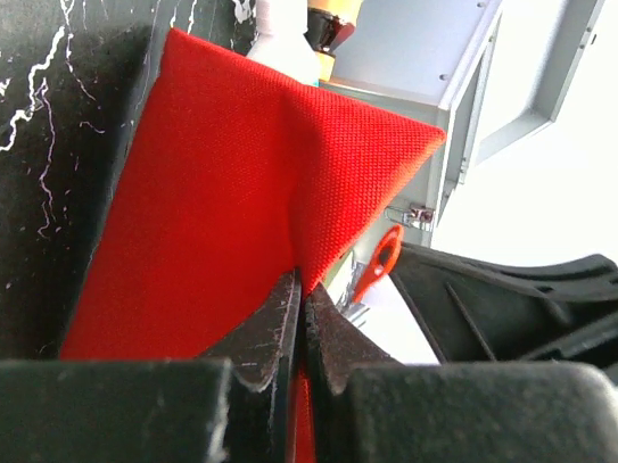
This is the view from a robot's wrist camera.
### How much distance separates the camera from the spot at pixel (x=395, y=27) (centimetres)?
34.5

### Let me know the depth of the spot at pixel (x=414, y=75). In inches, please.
12.1

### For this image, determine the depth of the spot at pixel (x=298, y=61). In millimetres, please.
253

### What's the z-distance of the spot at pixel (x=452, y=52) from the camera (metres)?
0.317

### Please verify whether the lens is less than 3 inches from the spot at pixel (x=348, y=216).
No

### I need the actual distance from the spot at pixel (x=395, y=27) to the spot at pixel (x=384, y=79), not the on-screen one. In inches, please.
2.5

